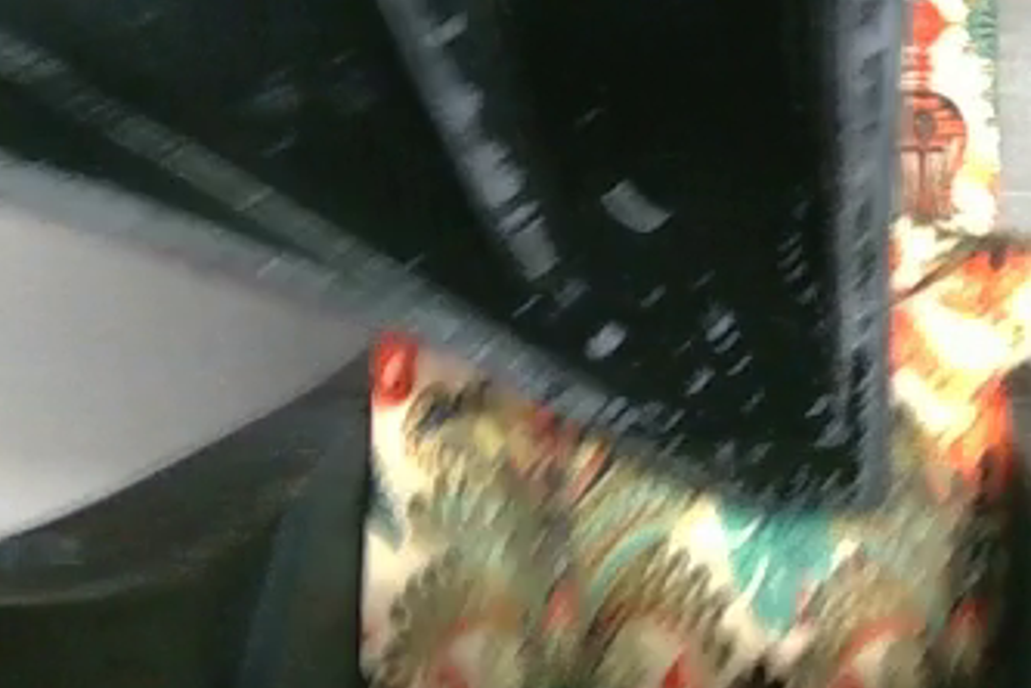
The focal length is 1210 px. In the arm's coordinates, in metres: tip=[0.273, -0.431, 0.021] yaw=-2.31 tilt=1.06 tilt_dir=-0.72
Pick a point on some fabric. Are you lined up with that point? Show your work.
Fabric: pixel (614, 652)
Spot straight below the gripper: (689, 328)
Offset right in the image ≈ -0.004 m
Offset up in the image ≈ -0.028 m
Image right, in the arm's axes = (cos(yaw), sin(yaw)) = (cos(-2.31), sin(-2.31)) = (-0.674, -0.739)
Image up, in the arm's axes = (-sin(yaw), cos(yaw)) = (0.739, -0.674)
Move = offset right × image right + offset up × image up = -0.004 × (-0.674, -0.739) + (-0.028) × (0.739, -0.674) = (-0.018, 0.022) m
Goal = tip + move = (0.273, -0.431) + (-0.018, 0.022) = (0.255, -0.409) m
Distance to move = √((-0.018)² + 0.022²) = 0.028 m
Lined up (within 0.02 m)? 0.028 ≥ 0.02, so no
